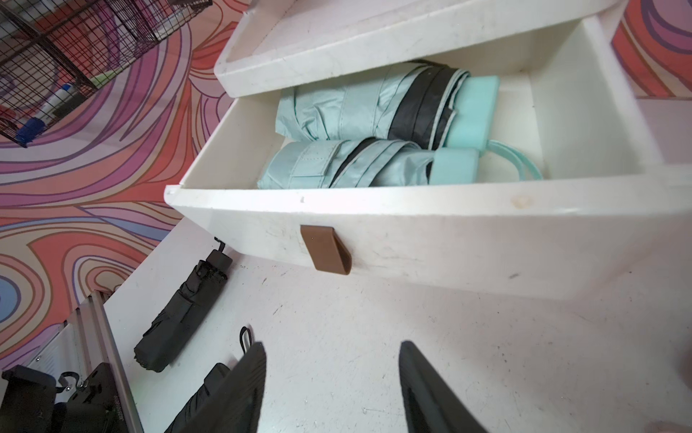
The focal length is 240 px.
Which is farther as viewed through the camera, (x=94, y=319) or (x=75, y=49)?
(x=94, y=319)

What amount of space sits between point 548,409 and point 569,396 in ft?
0.067

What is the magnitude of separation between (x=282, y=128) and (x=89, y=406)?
0.448 m

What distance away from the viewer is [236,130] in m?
0.219

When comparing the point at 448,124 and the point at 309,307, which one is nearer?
the point at 448,124

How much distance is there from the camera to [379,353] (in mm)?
275

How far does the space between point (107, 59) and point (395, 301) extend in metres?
0.634

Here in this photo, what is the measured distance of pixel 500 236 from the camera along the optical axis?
9.9 cm

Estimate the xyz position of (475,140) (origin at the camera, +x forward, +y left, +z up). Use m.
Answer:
(0.149, -0.087, 0.043)

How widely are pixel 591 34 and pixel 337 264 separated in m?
0.160

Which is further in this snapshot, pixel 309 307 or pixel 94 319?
pixel 94 319

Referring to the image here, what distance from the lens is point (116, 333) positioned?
447mm

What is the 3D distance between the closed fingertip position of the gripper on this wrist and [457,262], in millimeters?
74

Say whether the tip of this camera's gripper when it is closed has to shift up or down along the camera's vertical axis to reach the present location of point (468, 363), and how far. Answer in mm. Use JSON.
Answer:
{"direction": "down", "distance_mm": 87}

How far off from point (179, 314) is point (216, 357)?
0.082 meters

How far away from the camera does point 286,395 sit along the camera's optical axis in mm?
286

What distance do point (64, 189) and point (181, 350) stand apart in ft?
1.279

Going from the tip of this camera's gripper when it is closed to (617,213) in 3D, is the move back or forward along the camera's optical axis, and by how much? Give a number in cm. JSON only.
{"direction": "back", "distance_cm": 1.8}

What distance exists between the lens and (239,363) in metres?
0.080

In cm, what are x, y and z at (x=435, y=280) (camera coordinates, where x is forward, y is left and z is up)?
(14.2, -6.0, -3.5)

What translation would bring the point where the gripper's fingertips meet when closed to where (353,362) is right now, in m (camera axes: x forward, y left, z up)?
(0.185, -0.022, -0.107)

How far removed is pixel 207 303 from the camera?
1.255 feet

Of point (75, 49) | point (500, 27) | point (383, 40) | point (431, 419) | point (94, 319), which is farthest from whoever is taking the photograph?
point (94, 319)

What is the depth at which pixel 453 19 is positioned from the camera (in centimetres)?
12.9

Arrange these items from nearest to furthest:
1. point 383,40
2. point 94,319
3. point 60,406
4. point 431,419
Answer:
point 431,419 → point 383,40 → point 60,406 → point 94,319

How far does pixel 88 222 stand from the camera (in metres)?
0.510

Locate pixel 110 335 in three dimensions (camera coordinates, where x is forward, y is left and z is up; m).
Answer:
(0.452, 0.418, -0.208)
